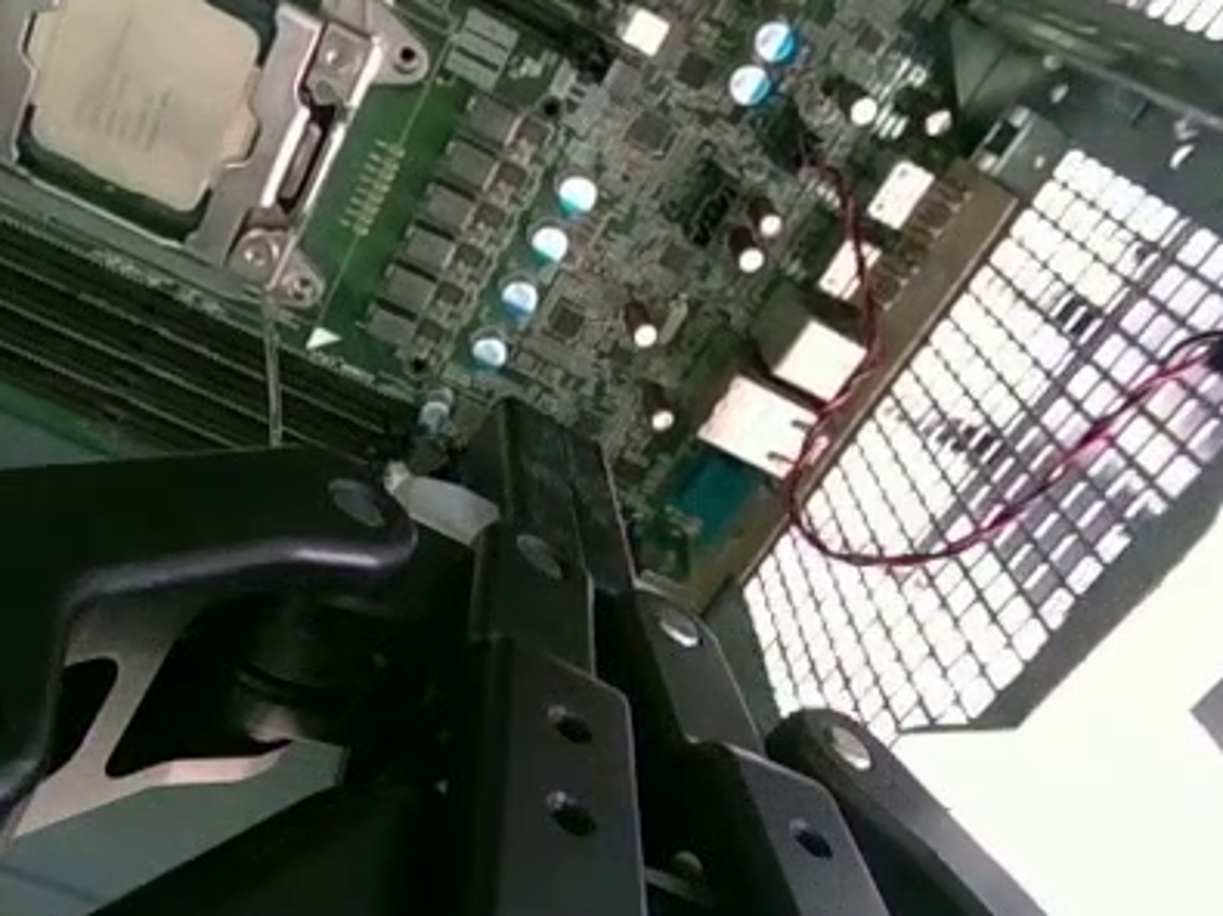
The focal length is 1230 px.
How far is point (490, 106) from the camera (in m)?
0.26
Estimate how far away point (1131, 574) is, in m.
0.15
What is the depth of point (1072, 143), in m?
0.23
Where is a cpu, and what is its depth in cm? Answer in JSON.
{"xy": [143, 75], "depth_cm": 25.3}
